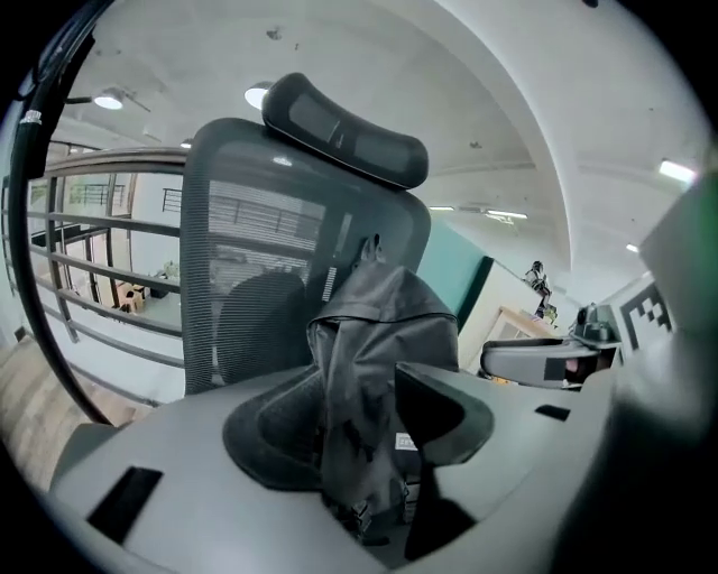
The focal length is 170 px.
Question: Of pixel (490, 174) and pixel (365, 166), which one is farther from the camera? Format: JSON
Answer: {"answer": "pixel (490, 174)"}

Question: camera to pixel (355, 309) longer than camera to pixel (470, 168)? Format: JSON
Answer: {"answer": false}

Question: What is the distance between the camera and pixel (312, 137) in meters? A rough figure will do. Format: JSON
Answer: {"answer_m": 0.24}

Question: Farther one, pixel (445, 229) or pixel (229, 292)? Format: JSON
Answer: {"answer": "pixel (445, 229)"}

